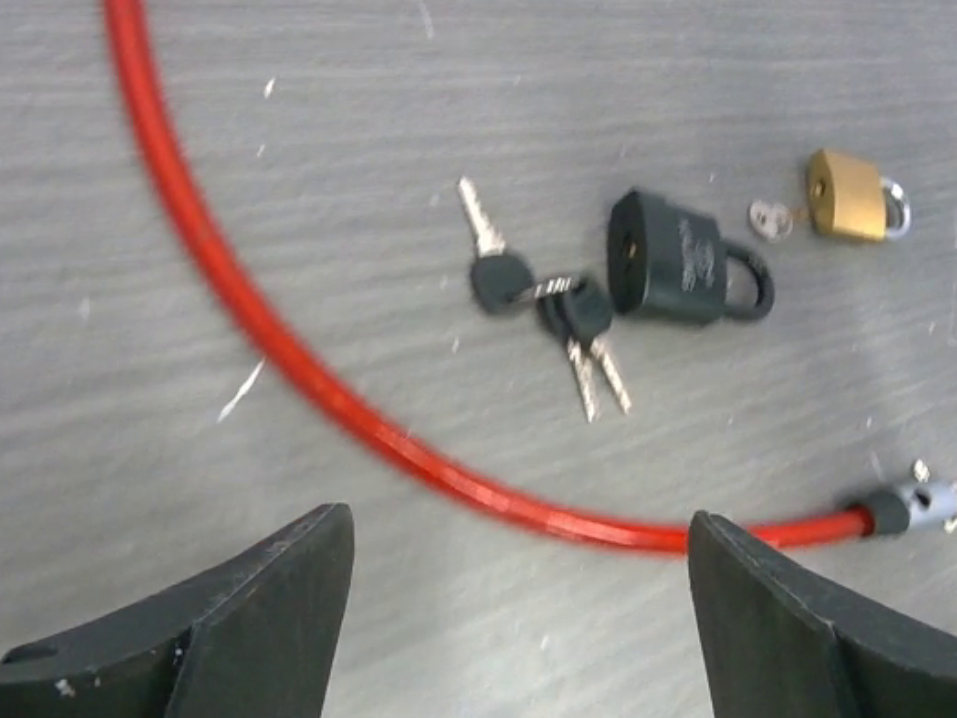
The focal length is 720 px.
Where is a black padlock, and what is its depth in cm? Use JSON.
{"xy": [667, 251], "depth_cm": 30.9}
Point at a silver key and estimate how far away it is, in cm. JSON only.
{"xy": [488, 242], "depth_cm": 30.3}
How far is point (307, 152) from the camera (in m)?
0.280
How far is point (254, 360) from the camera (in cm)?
25.6
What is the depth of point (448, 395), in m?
0.284
